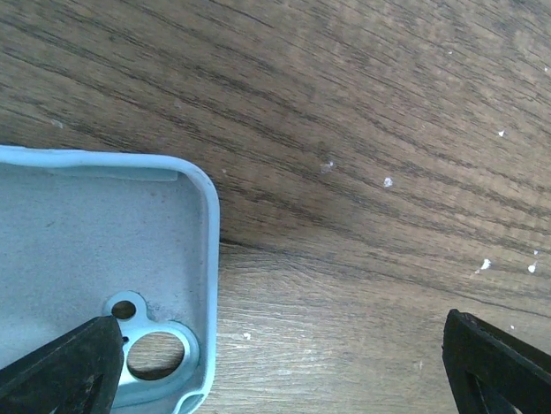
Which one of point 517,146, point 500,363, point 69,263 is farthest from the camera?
point 517,146

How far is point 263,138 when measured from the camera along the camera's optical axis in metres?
0.106

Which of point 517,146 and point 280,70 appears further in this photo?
point 517,146

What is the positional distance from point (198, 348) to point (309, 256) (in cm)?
4.6

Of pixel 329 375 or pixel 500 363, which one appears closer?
pixel 500 363

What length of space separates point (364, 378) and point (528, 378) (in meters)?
0.085

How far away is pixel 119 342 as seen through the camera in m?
0.095

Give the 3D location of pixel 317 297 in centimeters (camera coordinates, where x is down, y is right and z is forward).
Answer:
(3.2, 1.5, 12.3)

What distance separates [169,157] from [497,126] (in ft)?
0.430

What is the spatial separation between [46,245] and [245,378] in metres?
0.075

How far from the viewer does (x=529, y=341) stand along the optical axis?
17.3 centimetres

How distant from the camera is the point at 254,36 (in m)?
0.100

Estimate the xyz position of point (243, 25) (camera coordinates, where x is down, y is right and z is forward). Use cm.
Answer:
(-5.2, -0.9, 9.9)

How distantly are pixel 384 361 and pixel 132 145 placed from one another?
0.124m

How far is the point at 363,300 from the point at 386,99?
0.074 m

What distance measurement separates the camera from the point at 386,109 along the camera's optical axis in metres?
0.120

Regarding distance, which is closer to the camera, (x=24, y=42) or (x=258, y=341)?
(x=24, y=42)

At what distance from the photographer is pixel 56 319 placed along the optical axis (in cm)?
9.1

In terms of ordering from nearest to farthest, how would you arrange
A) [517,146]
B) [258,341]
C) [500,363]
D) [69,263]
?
[500,363] < [69,263] < [258,341] < [517,146]

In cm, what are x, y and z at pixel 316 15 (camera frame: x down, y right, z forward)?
(-5.9, 1.3, 10.6)

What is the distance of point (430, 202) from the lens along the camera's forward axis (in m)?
0.134

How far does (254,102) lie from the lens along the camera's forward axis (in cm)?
10.4

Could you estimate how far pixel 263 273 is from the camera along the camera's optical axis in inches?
4.49
